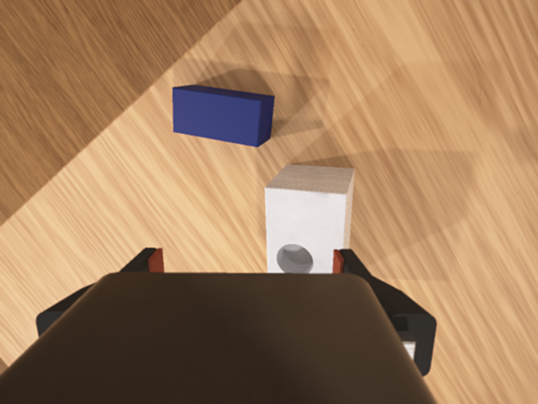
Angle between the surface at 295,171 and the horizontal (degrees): 90
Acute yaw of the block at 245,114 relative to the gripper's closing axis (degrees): 5
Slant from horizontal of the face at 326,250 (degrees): 0
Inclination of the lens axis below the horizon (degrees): 62
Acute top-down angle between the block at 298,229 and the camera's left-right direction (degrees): 88
